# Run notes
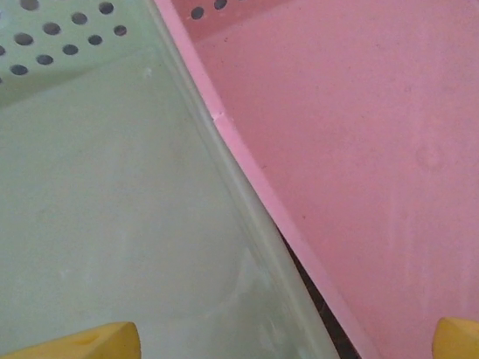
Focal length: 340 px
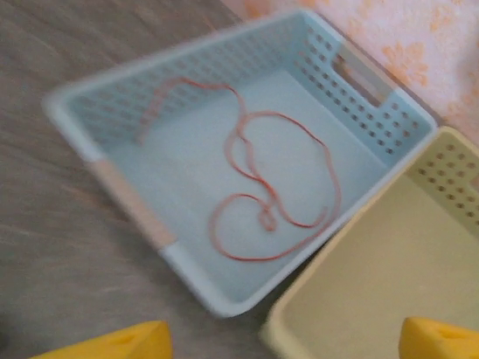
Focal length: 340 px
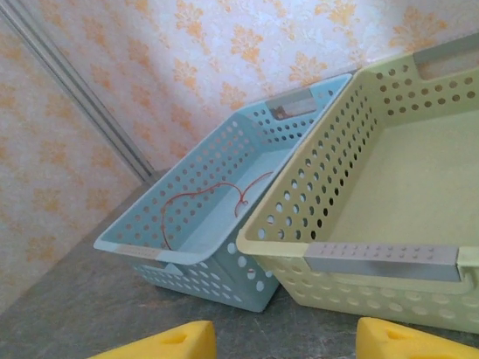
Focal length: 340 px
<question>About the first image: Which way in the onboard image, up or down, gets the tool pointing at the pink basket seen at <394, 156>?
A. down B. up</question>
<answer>B</answer>
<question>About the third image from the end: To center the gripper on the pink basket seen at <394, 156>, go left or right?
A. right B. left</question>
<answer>A</answer>
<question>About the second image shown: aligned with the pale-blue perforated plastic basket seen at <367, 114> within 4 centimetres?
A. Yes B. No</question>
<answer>B</answer>
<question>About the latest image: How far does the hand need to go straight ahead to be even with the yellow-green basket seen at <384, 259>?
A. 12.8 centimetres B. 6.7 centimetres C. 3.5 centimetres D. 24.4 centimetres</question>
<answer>B</answer>
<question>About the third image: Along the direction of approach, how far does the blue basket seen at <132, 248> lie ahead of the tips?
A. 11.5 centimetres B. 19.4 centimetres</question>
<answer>B</answer>
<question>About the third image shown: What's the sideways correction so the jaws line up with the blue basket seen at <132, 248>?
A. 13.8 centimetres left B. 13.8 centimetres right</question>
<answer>A</answer>
